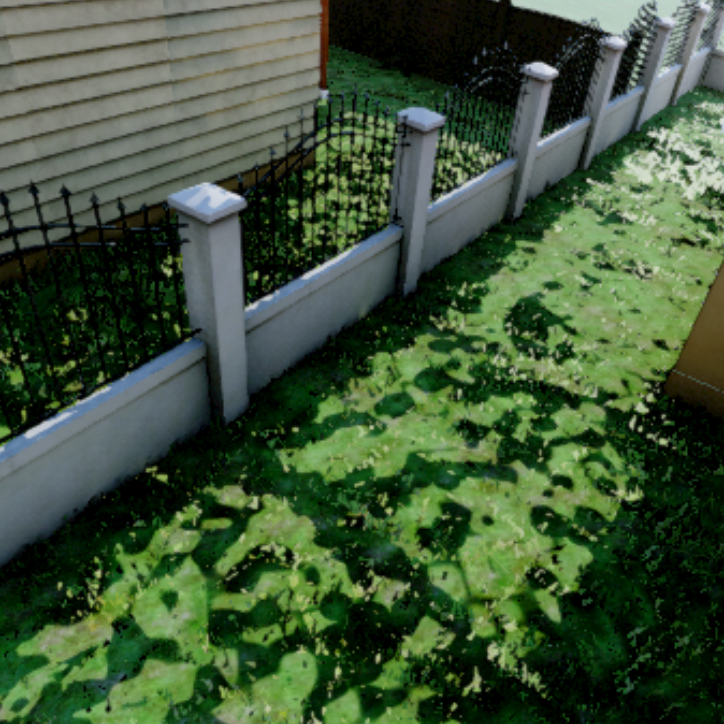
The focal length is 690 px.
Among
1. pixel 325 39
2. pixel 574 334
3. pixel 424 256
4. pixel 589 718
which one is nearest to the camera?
pixel 589 718

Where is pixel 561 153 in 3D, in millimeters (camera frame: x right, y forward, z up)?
(3770, 12743, 3832)

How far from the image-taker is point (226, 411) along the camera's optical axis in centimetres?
713

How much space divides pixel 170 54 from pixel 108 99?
105 centimetres

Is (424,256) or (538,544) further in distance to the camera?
(424,256)

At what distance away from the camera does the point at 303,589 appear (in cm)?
568

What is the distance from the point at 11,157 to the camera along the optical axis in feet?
27.2

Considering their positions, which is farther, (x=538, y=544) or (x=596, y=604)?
(x=538, y=544)

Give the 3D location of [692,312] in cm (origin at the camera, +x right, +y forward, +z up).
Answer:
(498, 981, 73)

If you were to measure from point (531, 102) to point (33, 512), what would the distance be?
876 centimetres

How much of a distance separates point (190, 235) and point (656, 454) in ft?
16.8

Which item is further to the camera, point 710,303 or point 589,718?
point 710,303

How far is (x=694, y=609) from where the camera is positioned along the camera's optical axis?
223 inches

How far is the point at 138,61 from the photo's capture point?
9066 mm

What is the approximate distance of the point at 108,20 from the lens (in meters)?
8.56

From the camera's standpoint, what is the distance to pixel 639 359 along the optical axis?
8.70 m

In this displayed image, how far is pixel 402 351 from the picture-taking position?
8.46 m

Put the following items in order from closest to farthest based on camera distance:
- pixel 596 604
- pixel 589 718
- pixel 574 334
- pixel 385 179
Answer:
pixel 589 718, pixel 596 604, pixel 574 334, pixel 385 179

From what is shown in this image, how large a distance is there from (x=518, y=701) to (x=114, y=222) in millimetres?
7819

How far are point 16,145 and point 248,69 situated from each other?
359 centimetres

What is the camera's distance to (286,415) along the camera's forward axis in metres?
7.40

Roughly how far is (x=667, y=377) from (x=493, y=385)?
2.41m

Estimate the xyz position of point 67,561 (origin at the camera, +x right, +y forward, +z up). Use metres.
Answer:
(-2.34, 5.82, -1.64)
